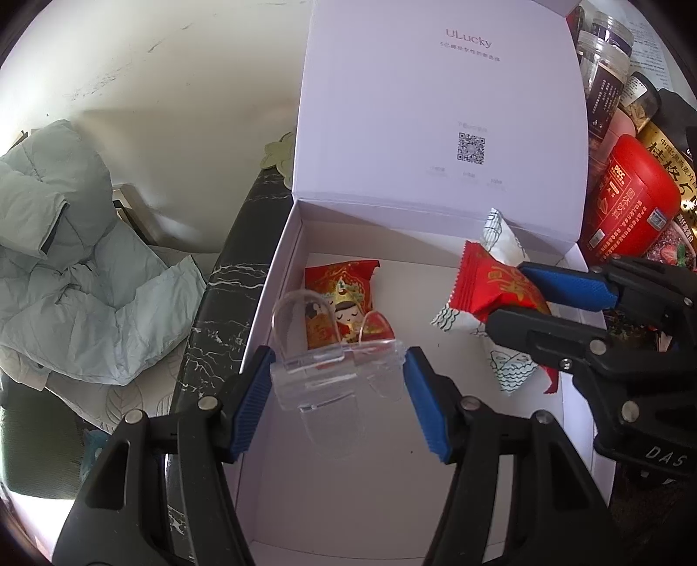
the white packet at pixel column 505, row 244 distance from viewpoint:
138 millimetres.
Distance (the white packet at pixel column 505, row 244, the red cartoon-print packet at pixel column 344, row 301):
104 millimetres.
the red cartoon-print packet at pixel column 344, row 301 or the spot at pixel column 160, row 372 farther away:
The spot at pixel column 160, row 372.
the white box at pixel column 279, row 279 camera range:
148 millimetres.
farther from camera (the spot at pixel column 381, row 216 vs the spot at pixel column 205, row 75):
The spot at pixel column 205, row 75.
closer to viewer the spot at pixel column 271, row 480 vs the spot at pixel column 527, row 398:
The spot at pixel column 271, row 480.
